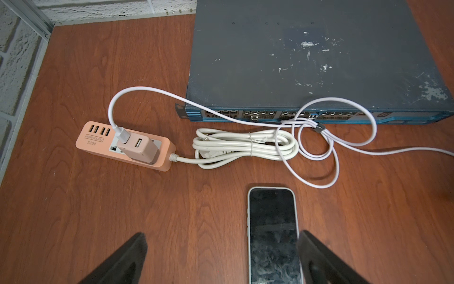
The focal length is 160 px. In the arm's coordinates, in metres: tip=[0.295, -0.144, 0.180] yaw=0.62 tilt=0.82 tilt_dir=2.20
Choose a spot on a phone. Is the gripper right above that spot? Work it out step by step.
Phone: at (275, 265)
Spot straight below the gripper: (224, 219)
Error right in the picture ~ 0.070 m
Error up in the picture ~ -0.055 m
Picture right, in the arm's axes = (cos(yaw), sin(yaw)) = (cos(0.62), sin(0.62)) = (0.814, 0.581)
Picture up, in the arm's axes = (-sin(yaw), cos(yaw)) = (-0.581, 0.814)
Move = error right * picture right + error up * picture up = 0.070 * (0.814, 0.581) + (-0.055) * (-0.581, 0.814) = (0.089, -0.004) m
New position = tip + move = (0.295, -0.144) + (0.089, -0.004) = (0.384, -0.148) m
Length of the move = sqrt(0.089**2 + (-0.004)**2) = 0.089 m
Lined up (within 0.02 m)? 0.089 >= 0.02, so no
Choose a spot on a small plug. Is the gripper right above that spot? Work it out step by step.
Small plug: at (139, 148)
Spot straight below the gripper: (224, 219)
Error right in the picture ~ -0.113 m
Error up in the picture ~ 0.087 m
Picture right, in the arm's axes = (cos(yaw), sin(yaw)) = (cos(0.62), sin(0.62)) = (0.814, 0.581)
Picture up, in the arm's axes = (-sin(yaw), cos(yaw)) = (-0.581, 0.814)
Move = error right * picture right + error up * picture up = -0.113 * (0.814, 0.581) + 0.087 * (-0.581, 0.814) = (-0.143, 0.005) m
New position = tip + move = (0.295, -0.144) + (-0.143, 0.005) = (0.152, -0.139) m
Length of the move = sqrt((-0.143)**2 + 0.005**2) = 0.143 m
Lined up (within 0.02 m)? 0.143 >= 0.02, so no
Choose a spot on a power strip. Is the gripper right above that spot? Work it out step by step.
Power strip: at (97, 140)
Spot straight below the gripper: (224, 219)
Error right in the picture ~ -0.213 m
Error up in the picture ~ 0.118 m
Picture right, in the arm's axes = (cos(yaw), sin(yaw)) = (cos(0.62), sin(0.62)) = (0.814, 0.581)
Picture up, in the arm's axes = (-sin(yaw), cos(yaw)) = (-0.581, 0.814)
Move = error right * picture right + error up * picture up = -0.213 * (0.814, 0.581) + 0.118 * (-0.581, 0.814) = (-0.242, -0.028) m
New position = tip + move = (0.295, -0.144) + (-0.242, -0.028) = (0.053, -0.172) m
Length of the move = sqrt((-0.242)**2 + (-0.028)**2) = 0.244 m
Lined up (within 0.02 m)? 0.244 >= 0.02, so no
